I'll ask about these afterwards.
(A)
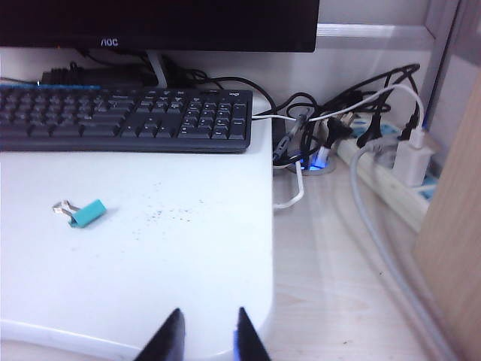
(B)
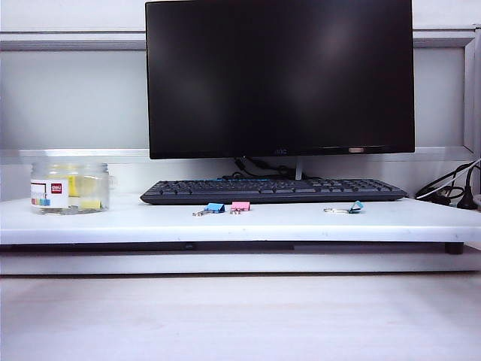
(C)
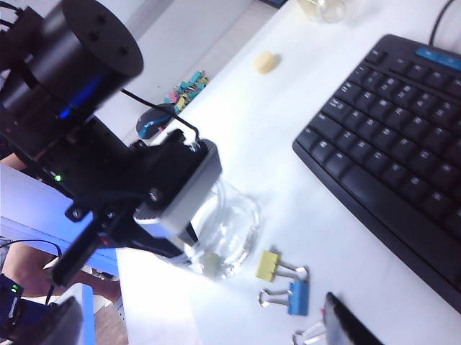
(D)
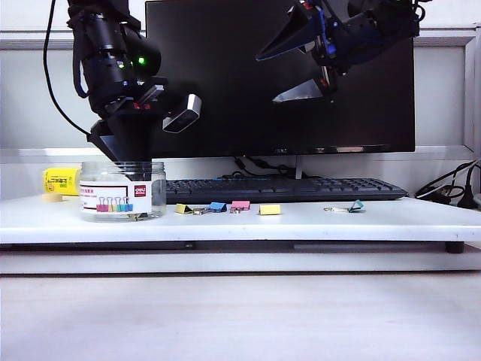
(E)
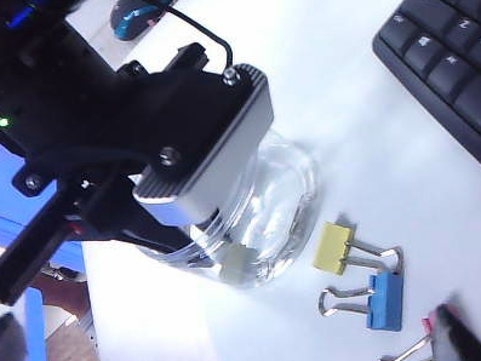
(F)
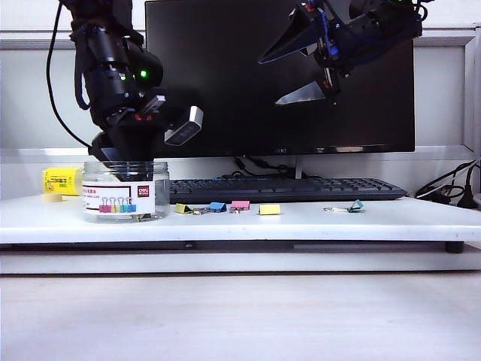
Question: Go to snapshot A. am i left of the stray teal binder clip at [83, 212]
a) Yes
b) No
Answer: b

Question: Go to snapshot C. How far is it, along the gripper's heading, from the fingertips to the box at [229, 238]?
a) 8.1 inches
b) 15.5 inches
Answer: a

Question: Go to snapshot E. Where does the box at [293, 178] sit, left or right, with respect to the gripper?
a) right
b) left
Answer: a

